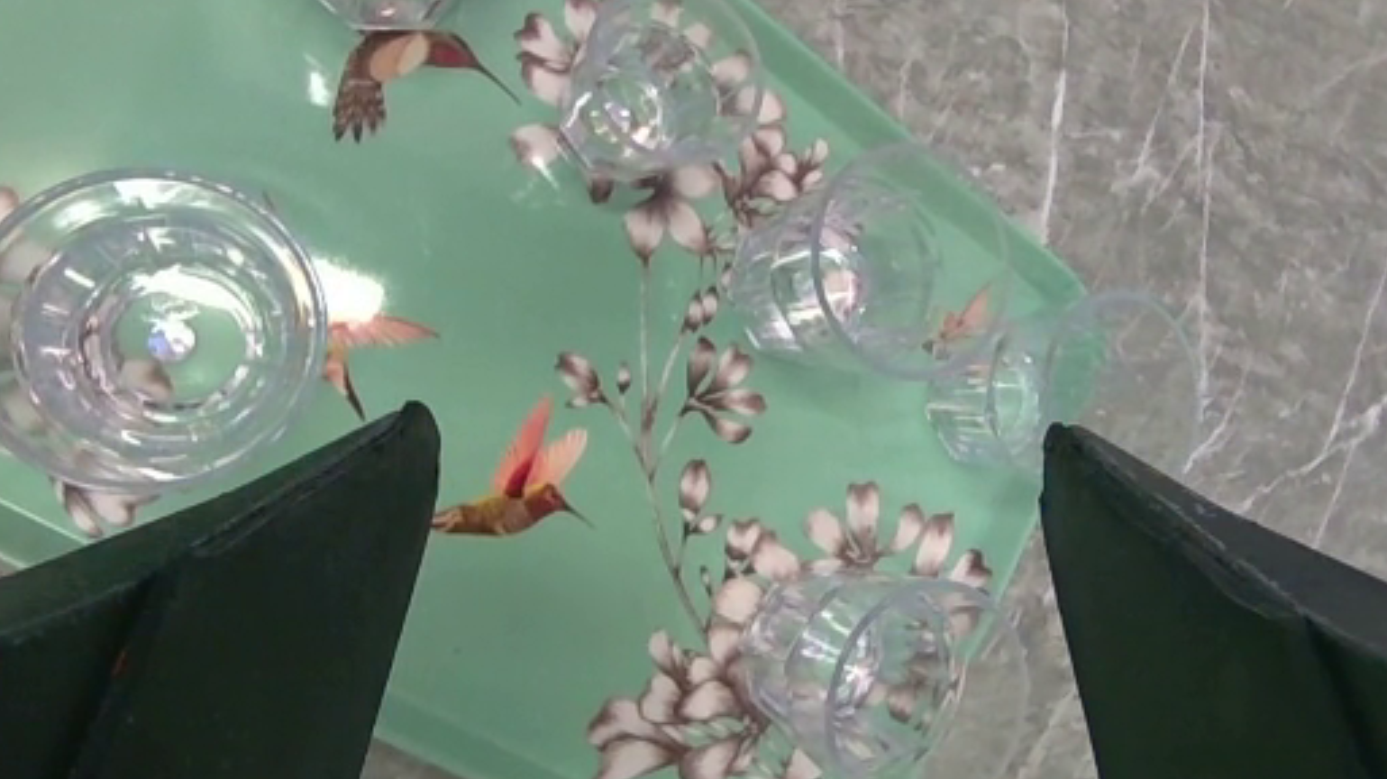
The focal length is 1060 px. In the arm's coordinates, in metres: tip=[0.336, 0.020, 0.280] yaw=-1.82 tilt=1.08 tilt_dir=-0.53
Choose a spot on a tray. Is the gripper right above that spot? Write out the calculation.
Tray: at (117, 25)
Going straight down, the gripper lands at: (435, 445)
Offset right in the image ≈ -0.109 m
Offset up in the image ≈ 0.136 m
Image right, in the arm's axes = (cos(yaw), sin(yaw)) = (cos(-1.82), sin(-1.82)) = (-0.247, -0.969)
Image up, in the arm's axes = (-sin(yaw), cos(yaw)) = (0.969, -0.247)
Move = offset right · image right + offset up · image up = -0.109 · (-0.247, -0.969) + 0.136 · (0.969, -0.247) = (0.159, 0.072) m
Goal = tip + move = (0.336, 0.020) + (0.159, 0.072) = (0.495, 0.092) m
Length of the move = √(0.159² + 0.072²) = 0.175 m
Lined up (within 0.02 m)? 0.175 ≥ 0.02, so no
